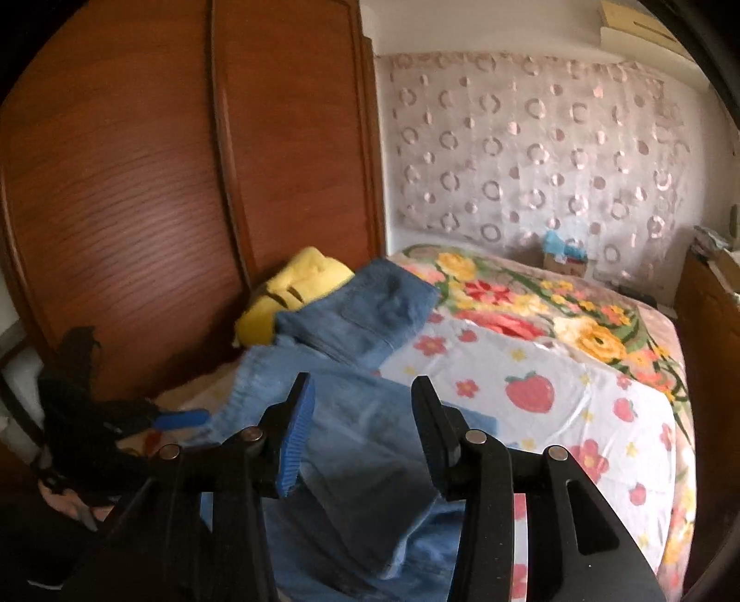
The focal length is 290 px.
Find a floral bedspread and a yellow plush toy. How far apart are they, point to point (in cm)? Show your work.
Floral bedspread: pixel (507, 297), depth ≈ 105.4 cm
Yellow plush toy: pixel (309, 277), depth ≈ 77.7 cm
Gap across the image ≈ 73.8 cm
Depth gap = 105.4 − 77.7 = 27.7 cm
Total distance = √(gap across the image² + depth gap²) = √(73.8² + 27.7²) = 78.8 cm
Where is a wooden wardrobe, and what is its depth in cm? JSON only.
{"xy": [178, 145], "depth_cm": 58.1}
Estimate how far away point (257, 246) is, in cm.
87.6
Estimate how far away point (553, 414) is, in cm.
29.3
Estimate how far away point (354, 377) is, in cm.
29.9
